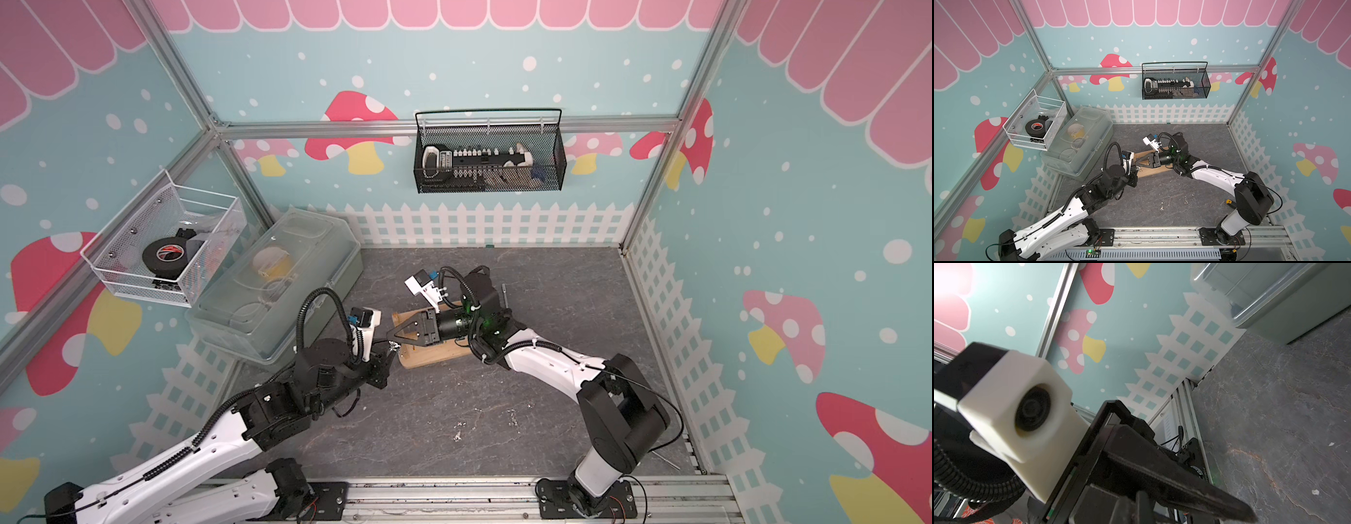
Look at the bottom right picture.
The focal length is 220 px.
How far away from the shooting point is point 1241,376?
487 mm

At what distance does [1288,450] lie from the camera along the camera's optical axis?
1.117ft

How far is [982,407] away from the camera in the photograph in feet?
0.28

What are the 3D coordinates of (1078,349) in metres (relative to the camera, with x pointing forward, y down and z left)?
(0.649, -0.122, 0.190)

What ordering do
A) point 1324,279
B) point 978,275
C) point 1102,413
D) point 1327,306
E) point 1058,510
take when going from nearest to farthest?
1. point 1058,510
2. point 1102,413
3. point 1324,279
4. point 1327,306
5. point 978,275

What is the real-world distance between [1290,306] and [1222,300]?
3.85 inches

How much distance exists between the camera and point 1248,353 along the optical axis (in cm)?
49.7

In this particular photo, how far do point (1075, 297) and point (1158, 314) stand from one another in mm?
218

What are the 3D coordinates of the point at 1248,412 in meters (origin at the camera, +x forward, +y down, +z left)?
(0.434, 0.032, -0.199)

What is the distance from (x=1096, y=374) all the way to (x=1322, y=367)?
54.8 centimetres

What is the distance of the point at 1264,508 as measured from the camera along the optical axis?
340 millimetres

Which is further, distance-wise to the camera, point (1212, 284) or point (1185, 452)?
point (1185, 452)

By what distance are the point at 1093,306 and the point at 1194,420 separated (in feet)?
1.25

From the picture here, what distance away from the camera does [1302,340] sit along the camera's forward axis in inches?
15.42

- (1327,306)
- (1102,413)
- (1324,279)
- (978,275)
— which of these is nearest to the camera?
(1102,413)

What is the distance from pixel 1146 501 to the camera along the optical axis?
0.09 meters

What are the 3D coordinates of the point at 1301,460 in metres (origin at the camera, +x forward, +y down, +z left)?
(0.321, 0.085, -0.218)

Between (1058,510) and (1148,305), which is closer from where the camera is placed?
(1058,510)

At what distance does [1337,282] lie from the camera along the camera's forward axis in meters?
0.31

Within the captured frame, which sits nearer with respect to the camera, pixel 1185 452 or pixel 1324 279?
pixel 1324 279

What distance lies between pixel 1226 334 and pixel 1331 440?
379mm

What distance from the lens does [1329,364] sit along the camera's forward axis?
335 millimetres

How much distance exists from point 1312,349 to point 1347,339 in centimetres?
4.5
